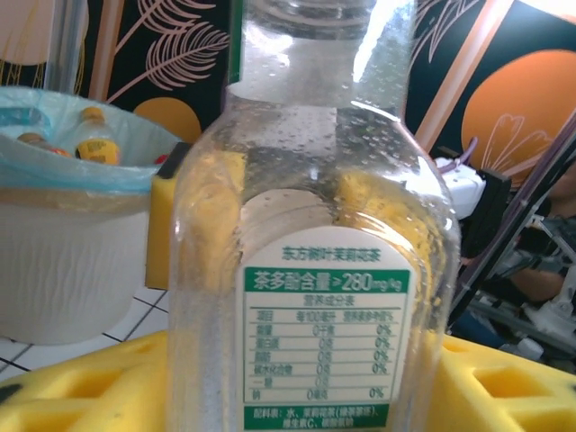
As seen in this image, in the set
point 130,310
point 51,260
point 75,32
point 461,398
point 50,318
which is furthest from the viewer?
point 75,32

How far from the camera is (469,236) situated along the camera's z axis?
1.381 feet

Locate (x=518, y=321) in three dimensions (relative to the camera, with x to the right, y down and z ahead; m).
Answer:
(0.798, 0.356, 1.209)

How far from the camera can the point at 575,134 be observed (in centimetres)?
65.8

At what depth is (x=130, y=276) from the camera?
52.8cm

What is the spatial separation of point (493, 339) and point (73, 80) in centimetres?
119.4

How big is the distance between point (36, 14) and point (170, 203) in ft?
2.731

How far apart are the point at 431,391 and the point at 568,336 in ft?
4.935

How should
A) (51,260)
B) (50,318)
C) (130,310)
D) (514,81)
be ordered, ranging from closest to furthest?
(51,260) < (50,318) < (130,310) < (514,81)

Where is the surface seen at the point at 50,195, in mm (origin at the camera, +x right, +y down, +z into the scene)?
(-252, -24, 378)

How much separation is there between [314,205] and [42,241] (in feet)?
1.465

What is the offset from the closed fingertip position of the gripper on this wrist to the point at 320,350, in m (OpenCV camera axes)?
(0.005, -0.010, -0.028)

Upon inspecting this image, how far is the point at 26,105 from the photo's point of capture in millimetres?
514

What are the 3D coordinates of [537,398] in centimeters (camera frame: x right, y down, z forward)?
(4.4, 3.1, 6.1)

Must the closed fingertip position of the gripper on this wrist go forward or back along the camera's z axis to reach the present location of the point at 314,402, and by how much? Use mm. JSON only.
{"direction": "back", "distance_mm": 26}

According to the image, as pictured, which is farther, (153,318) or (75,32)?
(75,32)

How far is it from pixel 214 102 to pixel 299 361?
0.777 metres

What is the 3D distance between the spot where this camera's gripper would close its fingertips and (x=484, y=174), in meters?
0.380

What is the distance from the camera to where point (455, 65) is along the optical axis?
670mm

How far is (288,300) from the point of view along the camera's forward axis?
0.064 meters

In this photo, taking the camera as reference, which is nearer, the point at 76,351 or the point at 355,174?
the point at 355,174

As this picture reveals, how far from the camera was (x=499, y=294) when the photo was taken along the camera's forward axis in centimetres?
127.0

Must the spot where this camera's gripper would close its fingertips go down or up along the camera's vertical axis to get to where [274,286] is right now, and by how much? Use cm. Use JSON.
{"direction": "up", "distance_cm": 2.2}

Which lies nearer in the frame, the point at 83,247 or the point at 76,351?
the point at 83,247

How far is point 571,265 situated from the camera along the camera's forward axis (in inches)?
45.00

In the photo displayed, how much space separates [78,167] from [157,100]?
46.6 centimetres

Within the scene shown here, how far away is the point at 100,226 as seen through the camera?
0.421m
